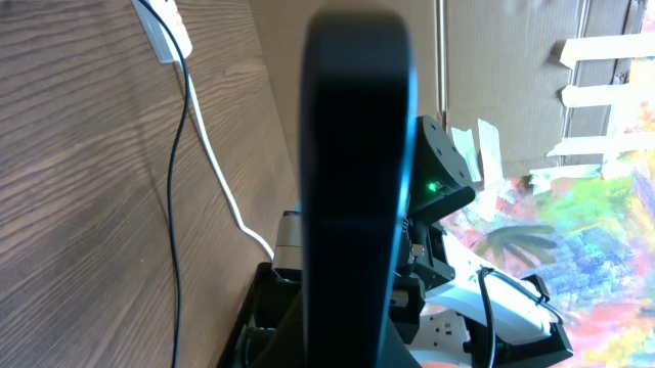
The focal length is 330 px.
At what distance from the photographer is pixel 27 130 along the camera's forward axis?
267 millimetres

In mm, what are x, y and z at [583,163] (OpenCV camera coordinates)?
(695, -59, 896)

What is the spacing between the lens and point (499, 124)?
2.804 feet

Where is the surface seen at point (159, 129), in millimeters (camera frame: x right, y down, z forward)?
(-217, -71, 424)

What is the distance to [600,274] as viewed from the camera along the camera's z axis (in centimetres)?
107.4

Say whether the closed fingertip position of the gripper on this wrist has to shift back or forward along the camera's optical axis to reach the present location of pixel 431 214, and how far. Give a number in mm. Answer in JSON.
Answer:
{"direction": "forward", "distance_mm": 157}

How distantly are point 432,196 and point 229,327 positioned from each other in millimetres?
444

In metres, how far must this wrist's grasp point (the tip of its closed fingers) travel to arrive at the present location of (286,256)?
0.047

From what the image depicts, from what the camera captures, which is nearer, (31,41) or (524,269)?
(31,41)

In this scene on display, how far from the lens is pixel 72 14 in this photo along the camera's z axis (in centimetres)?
31.8

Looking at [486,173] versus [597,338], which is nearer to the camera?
[486,173]

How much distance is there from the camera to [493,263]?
1075 mm

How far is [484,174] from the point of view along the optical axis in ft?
3.042

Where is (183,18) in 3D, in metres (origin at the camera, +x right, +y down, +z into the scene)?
(-0.223, -0.255, 0.507)

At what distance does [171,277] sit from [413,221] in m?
0.322

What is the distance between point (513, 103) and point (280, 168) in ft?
2.011

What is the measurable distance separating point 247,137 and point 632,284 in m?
1.301

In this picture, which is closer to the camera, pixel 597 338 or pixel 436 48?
pixel 436 48

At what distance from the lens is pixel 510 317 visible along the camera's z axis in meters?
0.364

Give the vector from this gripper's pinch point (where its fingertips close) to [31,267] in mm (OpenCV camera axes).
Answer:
(-233, 32, 164)

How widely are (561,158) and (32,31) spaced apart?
107.8 cm

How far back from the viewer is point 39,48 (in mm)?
284

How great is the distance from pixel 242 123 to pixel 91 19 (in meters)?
0.346

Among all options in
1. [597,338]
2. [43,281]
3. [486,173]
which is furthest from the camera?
[597,338]

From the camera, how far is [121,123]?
0.365 m

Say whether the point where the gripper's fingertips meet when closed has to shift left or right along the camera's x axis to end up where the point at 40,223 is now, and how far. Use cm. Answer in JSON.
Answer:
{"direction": "left", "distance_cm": 23.4}

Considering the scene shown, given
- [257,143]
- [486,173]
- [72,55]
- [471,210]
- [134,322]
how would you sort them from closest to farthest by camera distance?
[72,55] < [134,322] < [257,143] < [486,173] < [471,210]
